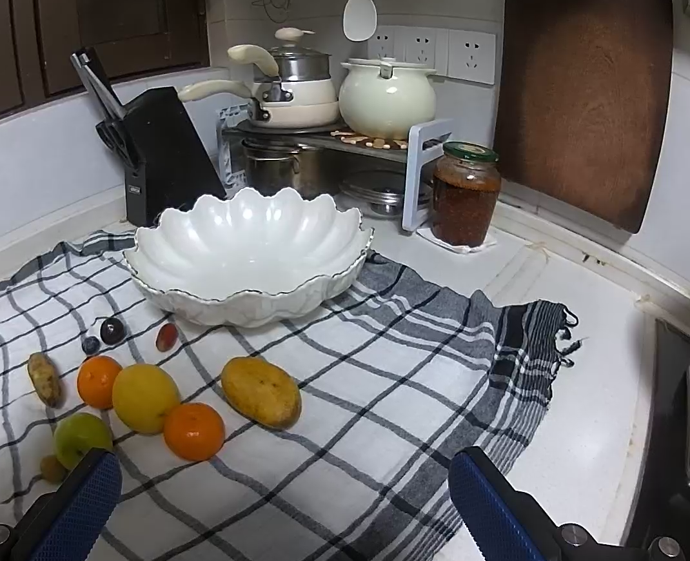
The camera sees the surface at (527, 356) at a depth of 39 centimeters.
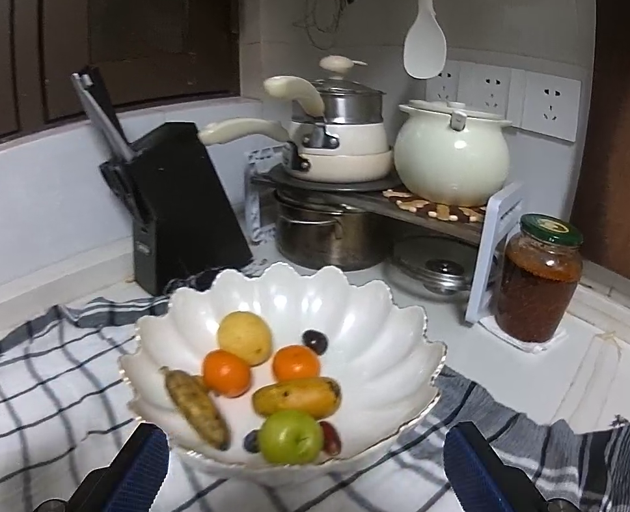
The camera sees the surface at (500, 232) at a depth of 44 centimeters.
